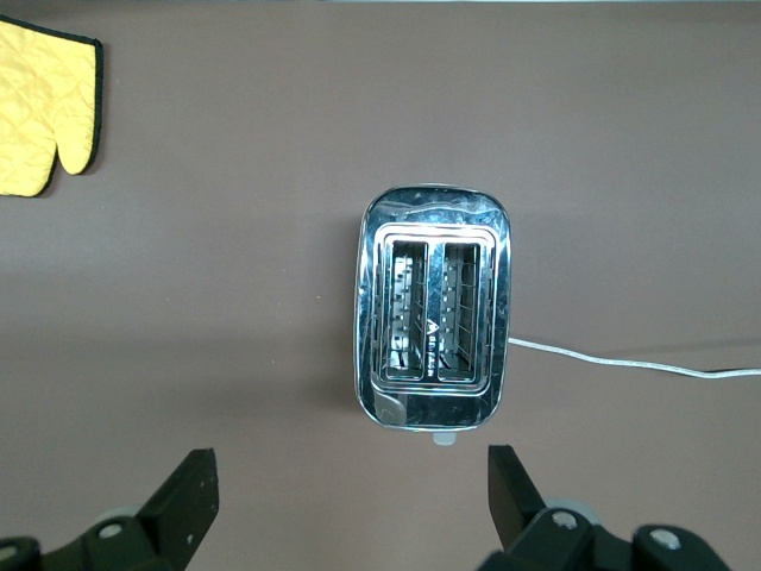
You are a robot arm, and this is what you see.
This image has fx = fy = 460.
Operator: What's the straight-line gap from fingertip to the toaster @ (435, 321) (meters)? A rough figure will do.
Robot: 0.31 m from the fingertips.
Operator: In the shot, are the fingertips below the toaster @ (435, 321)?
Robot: Yes.
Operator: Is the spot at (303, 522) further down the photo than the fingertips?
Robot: Yes.
